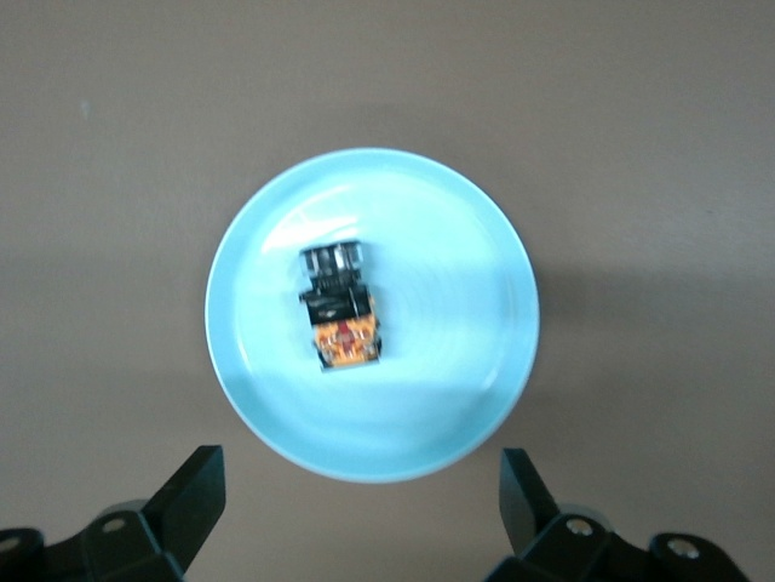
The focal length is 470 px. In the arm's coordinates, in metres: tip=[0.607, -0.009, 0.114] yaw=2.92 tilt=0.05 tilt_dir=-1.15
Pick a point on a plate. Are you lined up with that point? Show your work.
Plate: at (484, 364)
Spot straight below the gripper: (379, 390)
Error right in the image ≈ 0.062 m
Error up in the image ≈ 0.016 m
Image right, in the arm's axes = (cos(yaw), sin(yaw)) = (cos(2.92), sin(2.92)) = (-0.976, 0.220)
Image up, in the arm's axes = (-sin(yaw), cos(yaw)) = (-0.220, -0.976)
Move = error right × image right + error up × image up = 0.062 × (-0.976, 0.220) + 0.016 × (-0.220, -0.976) = (-0.064, -0.002) m
New position = tip + move = (0.607, -0.009) + (-0.064, -0.002) = (0.543, -0.011) m
Distance to move = √((-0.064)² + (-0.002)²) = 0.064 m
Lined up (within 0.02 m)? 0.064 ≥ 0.02, so no
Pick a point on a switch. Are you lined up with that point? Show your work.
Switch: at (339, 306)
Spot straight below the gripper: (379, 390)
Error right in the image ≈ -0.019 m
Error up in the image ≈ 0.053 m
Image right, in the arm's axes = (cos(yaw), sin(yaw)) = (cos(2.92), sin(2.92)) = (-0.976, 0.220)
Image up, in the arm's axes = (-sin(yaw), cos(yaw)) = (-0.220, -0.976)
Move = error right × image right + error up × image up = -0.019 × (-0.976, 0.220) + 0.053 × (-0.220, -0.976) = (0.007, -0.056) m
New position = tip + move = (0.607, -0.009) + (0.007, -0.056) = (0.614, -0.065) m
Distance to move = √(0.007² + (-0.056)²) = 0.056 m
Lined up (within 0.02 m)? 0.056 ≥ 0.02, so no
